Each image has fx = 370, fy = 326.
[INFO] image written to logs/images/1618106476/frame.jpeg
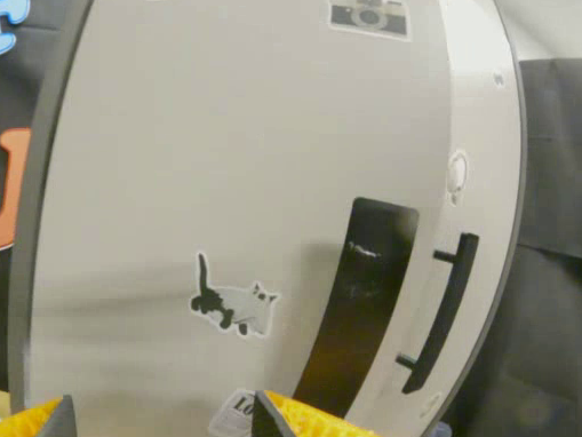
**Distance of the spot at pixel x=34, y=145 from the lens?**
8.5in

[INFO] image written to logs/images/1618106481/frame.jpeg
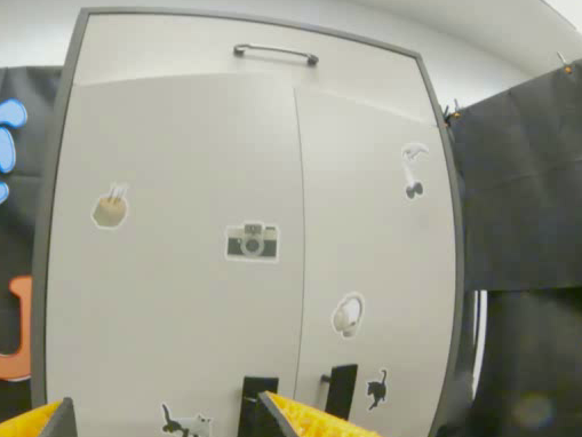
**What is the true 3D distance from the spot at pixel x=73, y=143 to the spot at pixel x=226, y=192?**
6.7in

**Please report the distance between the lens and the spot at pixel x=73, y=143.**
12.7in

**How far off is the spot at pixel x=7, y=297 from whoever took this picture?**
24.6in

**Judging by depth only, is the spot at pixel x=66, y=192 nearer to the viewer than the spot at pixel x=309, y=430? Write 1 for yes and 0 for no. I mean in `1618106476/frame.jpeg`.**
0

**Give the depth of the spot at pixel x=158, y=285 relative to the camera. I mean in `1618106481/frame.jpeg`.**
12.9in

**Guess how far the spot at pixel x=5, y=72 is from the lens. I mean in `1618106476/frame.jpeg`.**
21.2in

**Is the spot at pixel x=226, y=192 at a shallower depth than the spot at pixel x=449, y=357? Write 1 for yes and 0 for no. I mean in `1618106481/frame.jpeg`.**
1

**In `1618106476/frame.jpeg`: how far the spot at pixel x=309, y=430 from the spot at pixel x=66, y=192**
8.8in

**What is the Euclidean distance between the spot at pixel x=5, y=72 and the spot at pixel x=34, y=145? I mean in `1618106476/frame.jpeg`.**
23.1in

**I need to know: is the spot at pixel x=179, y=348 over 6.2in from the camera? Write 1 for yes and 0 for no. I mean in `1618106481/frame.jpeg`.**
1

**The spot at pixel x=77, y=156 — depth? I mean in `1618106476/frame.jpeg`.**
8.6in

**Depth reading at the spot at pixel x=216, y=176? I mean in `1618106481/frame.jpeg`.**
14.5in

